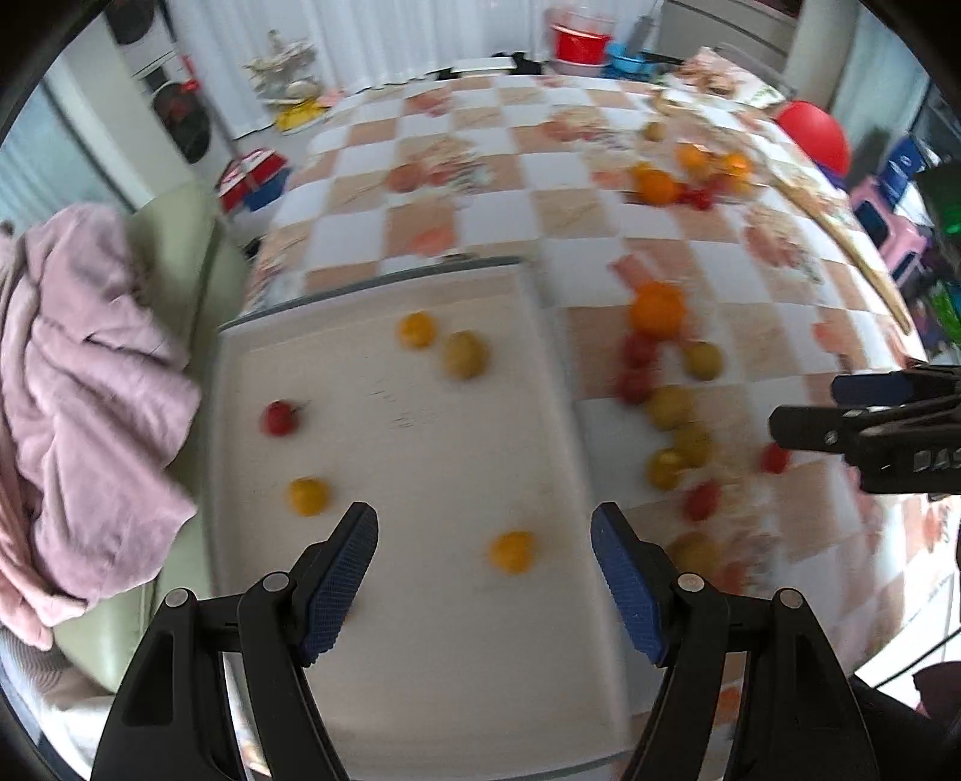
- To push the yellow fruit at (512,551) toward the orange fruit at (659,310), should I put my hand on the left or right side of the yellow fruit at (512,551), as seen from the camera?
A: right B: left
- B
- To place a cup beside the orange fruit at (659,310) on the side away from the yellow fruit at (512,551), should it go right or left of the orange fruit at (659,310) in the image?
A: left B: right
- B
